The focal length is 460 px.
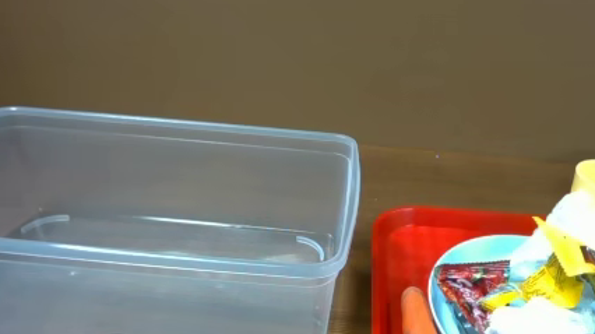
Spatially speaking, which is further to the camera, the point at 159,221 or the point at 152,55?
the point at 152,55

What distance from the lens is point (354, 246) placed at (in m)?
0.409

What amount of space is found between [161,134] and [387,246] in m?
0.222

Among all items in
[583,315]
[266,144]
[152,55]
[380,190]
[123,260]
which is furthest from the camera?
[152,55]

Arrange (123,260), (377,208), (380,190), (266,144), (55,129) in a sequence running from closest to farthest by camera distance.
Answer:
(123,260)
(266,144)
(55,129)
(377,208)
(380,190)

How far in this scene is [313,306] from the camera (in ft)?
0.814

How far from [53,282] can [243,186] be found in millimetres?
180

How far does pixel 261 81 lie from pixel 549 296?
1.439 ft

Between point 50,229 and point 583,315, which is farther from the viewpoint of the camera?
point 50,229

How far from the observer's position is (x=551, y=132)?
22.49 inches

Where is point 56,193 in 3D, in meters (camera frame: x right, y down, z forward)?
(-0.223, 0.026, 0.454)

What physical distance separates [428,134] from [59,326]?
465 mm

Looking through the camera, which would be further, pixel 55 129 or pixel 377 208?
pixel 377 208

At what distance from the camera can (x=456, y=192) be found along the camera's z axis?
50.0 cm

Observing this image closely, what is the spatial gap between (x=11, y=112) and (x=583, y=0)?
605 millimetres

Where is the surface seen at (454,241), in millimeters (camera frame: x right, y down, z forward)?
(149, 70, 411)

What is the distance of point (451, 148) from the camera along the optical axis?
604 millimetres

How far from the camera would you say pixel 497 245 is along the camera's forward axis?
37.6 cm

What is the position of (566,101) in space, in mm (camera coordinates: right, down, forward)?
(348, -86, 553)

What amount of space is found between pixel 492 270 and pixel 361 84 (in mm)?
332

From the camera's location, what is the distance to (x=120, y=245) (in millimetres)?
412

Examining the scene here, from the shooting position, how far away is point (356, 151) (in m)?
0.358

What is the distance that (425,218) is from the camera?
43.2 cm
